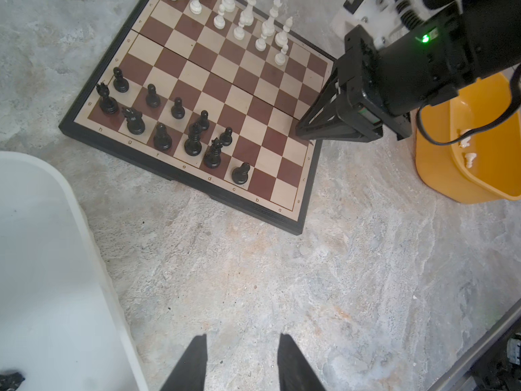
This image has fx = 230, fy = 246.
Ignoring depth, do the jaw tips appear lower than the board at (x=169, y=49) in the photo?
Yes.
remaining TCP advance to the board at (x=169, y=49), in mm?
287 mm more.
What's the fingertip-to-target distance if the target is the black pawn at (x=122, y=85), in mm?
The black pawn at (x=122, y=85) is 282 mm away.
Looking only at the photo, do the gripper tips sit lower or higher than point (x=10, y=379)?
The gripper tips are higher in the photo.
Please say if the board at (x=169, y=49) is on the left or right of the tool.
Should be left.
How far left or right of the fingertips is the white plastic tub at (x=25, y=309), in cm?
Roughly 20 cm left for the white plastic tub at (x=25, y=309).
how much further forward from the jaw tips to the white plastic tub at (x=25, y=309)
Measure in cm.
9 cm from the fingertips.
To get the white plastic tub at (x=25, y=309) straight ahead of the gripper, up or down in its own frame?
For pointing at the white plastic tub at (x=25, y=309), the required vertical shift in the tool frame is down.
